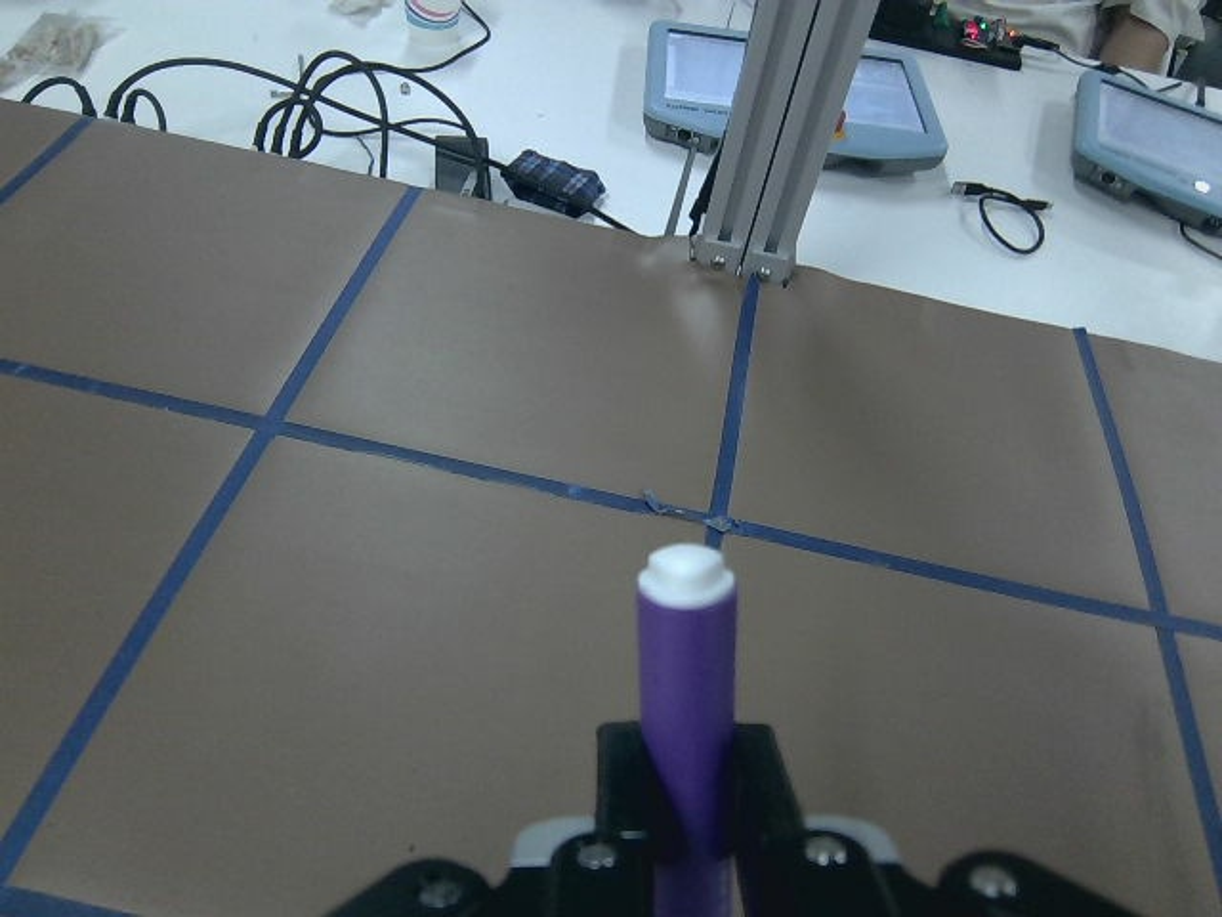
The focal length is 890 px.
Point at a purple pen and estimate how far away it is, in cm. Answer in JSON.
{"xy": [684, 587], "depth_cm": 13.4}
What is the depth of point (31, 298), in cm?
51.1
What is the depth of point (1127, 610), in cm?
46.8
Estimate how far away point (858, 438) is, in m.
0.523
